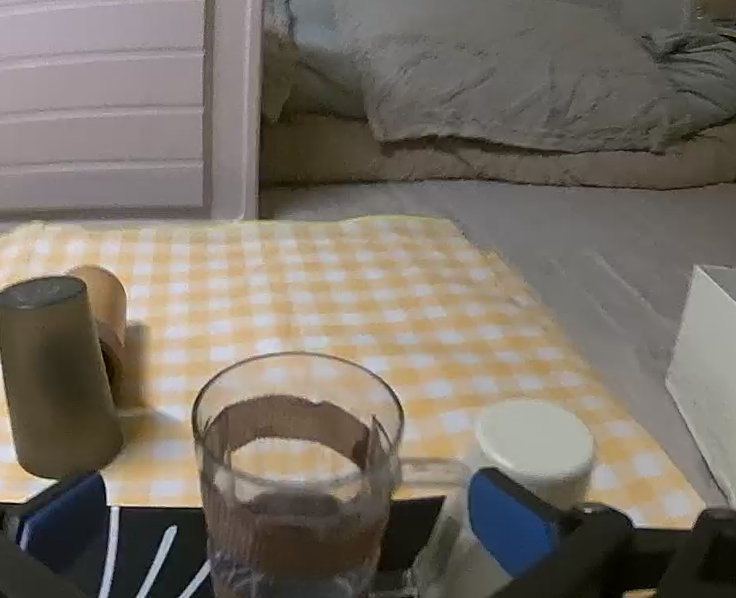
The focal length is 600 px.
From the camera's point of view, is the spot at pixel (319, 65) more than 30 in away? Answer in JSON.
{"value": true}
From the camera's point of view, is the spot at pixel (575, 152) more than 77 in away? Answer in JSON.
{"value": false}
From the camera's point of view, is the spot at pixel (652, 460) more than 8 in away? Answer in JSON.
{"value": true}
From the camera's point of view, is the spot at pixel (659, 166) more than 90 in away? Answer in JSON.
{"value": false}
